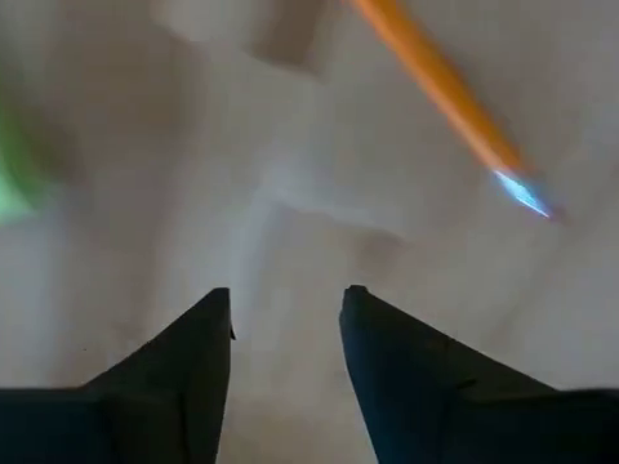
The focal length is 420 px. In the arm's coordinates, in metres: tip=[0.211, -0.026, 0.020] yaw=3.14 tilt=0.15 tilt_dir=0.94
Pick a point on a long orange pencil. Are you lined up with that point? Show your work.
Long orange pencil: at (427, 66)
Going straight down, the gripper lands at: (294, 242)
Offset right in the picture ≈ 0.034 m
Offset up in the picture ≈ 0.057 m
Picture right, in the arm's axes = (cos(yaw), sin(yaw)) = (cos(3.14), sin(3.14)) = (-1.000, 0.002)
Picture up, in the arm's axes = (-sin(yaw), cos(yaw)) = (-0.002, -1.000)
Move = offset right × picture right + offset up × picture up = 0.034 × (-1.000, 0.002) + 0.057 × (-0.002, -1.000) = (-0.034, -0.057) m
New position = tip + move = (0.211, -0.026) + (-0.034, -0.057) = (0.177, -0.083) m
Length of the move = √((-0.034)² + (-0.057)²) = 0.066 m
Lined up (within 0.02 m)? 0.066 ≥ 0.02, so no
